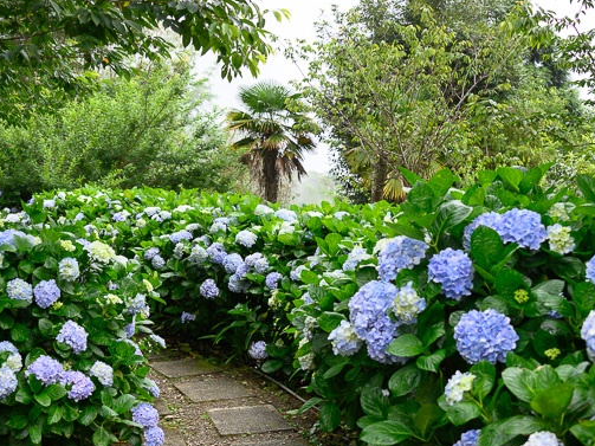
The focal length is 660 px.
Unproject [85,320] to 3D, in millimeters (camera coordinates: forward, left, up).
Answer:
(2924, 907, -423)

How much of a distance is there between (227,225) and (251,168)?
14.0 m

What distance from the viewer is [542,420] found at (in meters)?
1.51

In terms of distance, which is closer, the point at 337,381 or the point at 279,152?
the point at 337,381

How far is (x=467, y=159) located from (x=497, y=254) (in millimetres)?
10522

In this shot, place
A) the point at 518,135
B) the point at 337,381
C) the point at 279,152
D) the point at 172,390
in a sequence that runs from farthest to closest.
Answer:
the point at 279,152 > the point at 518,135 > the point at 172,390 > the point at 337,381

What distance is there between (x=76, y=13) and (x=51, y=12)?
0.90 feet

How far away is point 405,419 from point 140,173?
1277 cm

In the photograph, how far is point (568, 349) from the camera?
1.87 metres

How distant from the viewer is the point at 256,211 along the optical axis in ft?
16.6

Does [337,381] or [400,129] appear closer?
[337,381]

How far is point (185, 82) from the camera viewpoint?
15.6 meters

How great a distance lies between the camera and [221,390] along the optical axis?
410 cm

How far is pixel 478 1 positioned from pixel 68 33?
60.8 feet

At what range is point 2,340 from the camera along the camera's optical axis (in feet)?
8.97

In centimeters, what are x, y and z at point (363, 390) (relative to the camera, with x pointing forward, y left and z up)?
(222, -23, -57)

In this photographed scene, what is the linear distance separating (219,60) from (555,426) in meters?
2.11

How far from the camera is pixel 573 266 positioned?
2046 mm

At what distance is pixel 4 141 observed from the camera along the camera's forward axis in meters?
11.2

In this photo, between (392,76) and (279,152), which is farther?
(279,152)

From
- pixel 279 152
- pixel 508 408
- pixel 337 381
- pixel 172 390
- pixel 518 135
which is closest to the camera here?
pixel 508 408

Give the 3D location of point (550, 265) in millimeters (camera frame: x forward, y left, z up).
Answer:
(2109, -826, -139)

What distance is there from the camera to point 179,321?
513 centimetres
